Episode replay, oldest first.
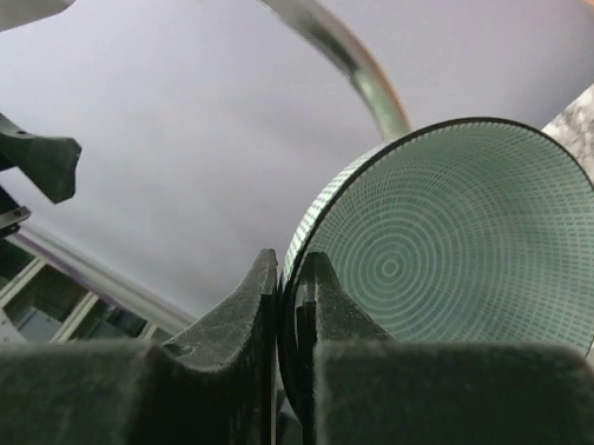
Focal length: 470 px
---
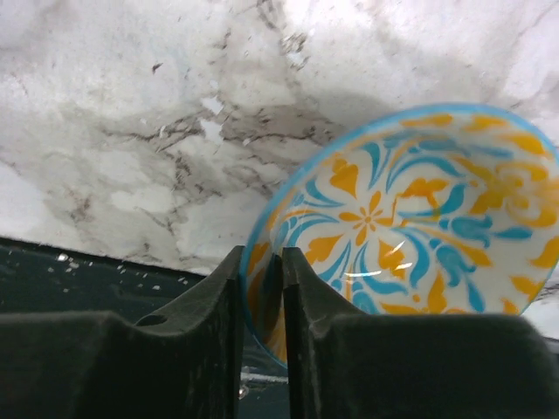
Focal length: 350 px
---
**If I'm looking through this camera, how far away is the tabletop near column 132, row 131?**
Approximately 0.139 m.

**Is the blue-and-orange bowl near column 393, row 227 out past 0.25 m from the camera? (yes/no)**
No.

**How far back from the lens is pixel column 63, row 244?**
0.157 m from the camera.

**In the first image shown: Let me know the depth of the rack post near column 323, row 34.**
Estimated at 0.162 m.

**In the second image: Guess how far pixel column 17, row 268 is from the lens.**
I'd say 0.160 m.

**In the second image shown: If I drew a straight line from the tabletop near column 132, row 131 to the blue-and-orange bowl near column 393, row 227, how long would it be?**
Around 0.127 m.

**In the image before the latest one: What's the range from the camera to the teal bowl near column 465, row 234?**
I'd estimate 0.171 m.

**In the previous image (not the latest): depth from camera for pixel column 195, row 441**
Close to 0.044 m.

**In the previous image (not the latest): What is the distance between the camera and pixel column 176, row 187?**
Looks like 0.690 m.

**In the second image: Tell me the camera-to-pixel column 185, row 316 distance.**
Close to 0.077 m.

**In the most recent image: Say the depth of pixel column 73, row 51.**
Maybe 0.123 m.

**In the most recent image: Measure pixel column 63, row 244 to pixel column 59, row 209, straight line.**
Around 0.018 m.

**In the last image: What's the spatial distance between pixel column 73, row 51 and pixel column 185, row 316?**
Around 0.108 m.

